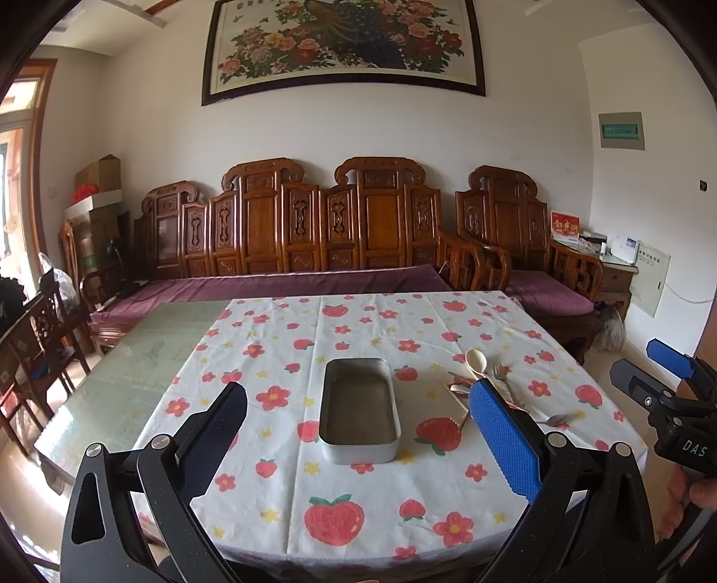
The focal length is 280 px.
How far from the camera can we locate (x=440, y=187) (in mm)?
1516

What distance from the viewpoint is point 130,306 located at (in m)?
1.149

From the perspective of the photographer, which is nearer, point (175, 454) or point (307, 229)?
point (175, 454)

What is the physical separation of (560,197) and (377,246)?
56.45 inches

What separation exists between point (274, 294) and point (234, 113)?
3.950 feet

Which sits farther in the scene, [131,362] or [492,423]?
[131,362]

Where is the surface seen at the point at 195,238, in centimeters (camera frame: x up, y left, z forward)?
(42.8, 104.0, 151.1)

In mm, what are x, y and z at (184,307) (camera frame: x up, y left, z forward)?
(-8, 652, 889)

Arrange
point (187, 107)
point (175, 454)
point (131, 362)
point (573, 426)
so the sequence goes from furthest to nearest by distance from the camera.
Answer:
point (187, 107) > point (131, 362) > point (573, 426) > point (175, 454)

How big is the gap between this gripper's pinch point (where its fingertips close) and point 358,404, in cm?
39.4

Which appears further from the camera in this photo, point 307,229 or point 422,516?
point 307,229

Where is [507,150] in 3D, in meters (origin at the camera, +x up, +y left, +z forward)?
(1.012, -0.975, 1.403)

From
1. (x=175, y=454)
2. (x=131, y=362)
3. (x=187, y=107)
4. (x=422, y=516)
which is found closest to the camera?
(x=175, y=454)

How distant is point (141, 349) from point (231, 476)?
0.564m

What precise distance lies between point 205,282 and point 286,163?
33.11 inches

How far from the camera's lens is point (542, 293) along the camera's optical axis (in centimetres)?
114.6

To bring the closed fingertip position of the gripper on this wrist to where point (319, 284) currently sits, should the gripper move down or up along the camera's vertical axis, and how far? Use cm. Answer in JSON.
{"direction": "up", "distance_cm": 13.5}

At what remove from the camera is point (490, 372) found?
1.822ft

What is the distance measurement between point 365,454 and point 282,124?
1.690 meters

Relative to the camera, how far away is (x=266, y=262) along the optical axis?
1.552 meters

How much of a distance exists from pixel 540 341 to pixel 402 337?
0.406 metres

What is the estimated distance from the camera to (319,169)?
1.472 metres

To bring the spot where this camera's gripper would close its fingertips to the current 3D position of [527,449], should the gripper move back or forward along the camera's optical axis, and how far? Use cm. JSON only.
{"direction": "back", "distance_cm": 6.6}

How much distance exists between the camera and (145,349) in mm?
637

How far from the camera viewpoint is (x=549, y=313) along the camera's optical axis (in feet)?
3.426

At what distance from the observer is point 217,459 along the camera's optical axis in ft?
0.257

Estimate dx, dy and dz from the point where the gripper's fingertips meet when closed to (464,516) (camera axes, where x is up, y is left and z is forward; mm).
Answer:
(-255, -147, 145)
